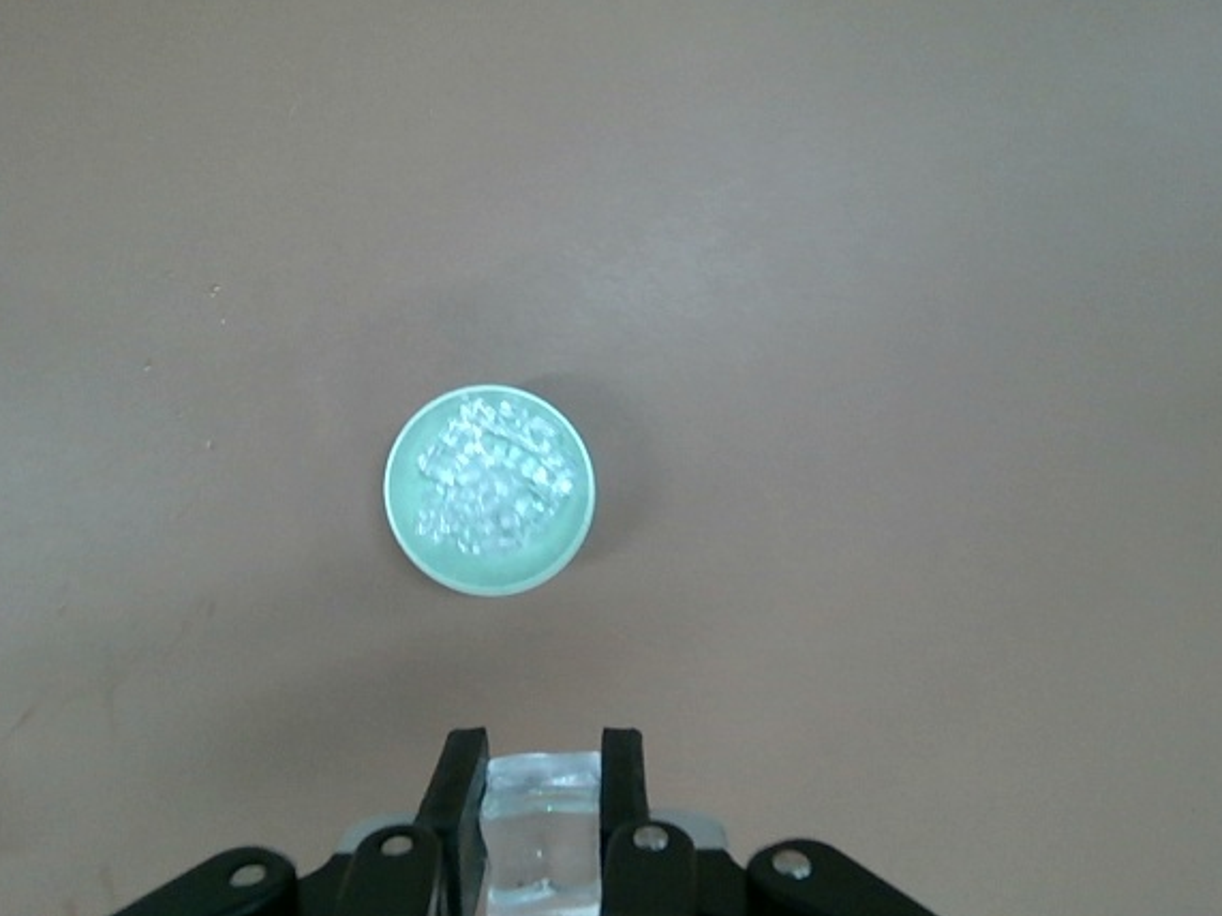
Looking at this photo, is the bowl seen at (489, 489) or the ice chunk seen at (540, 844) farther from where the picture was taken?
the bowl

